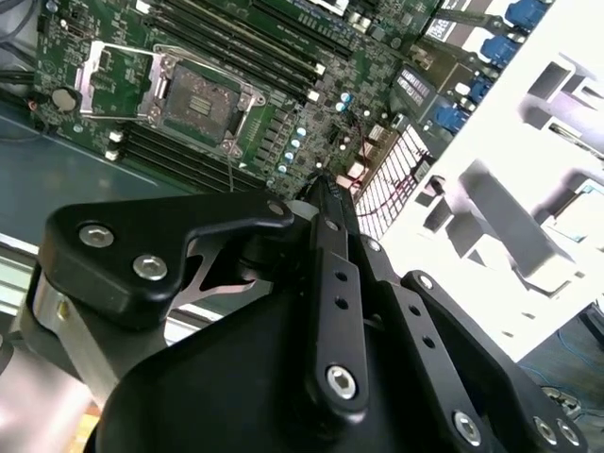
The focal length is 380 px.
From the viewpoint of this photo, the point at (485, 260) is 43.5 centimeters away.
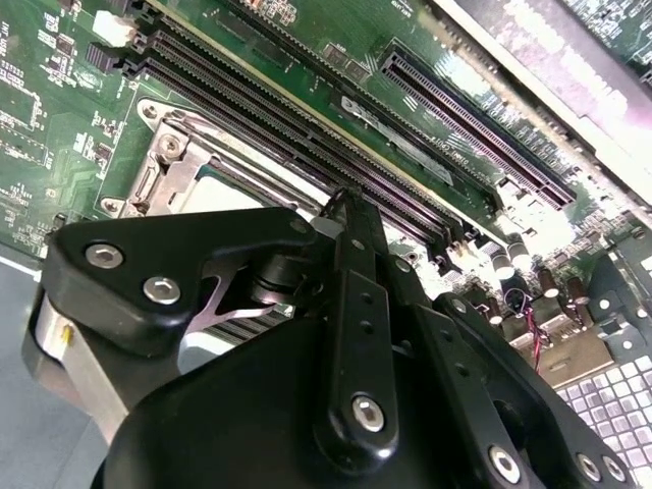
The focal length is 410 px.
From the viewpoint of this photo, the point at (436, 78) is 13.1 centimeters away.
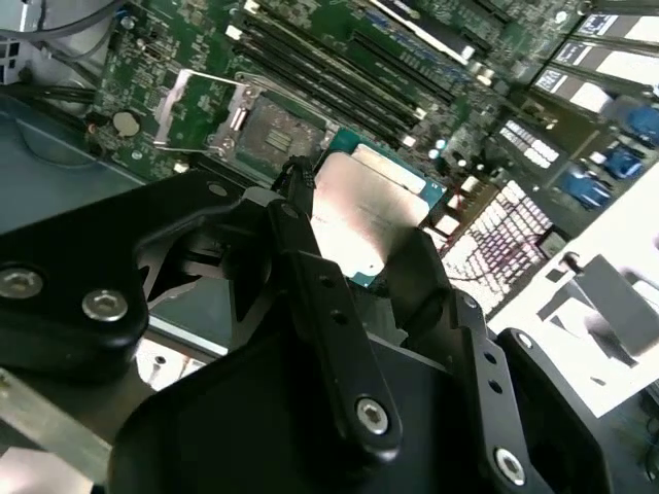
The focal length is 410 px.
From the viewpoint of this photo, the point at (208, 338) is 25.6 centimeters away.
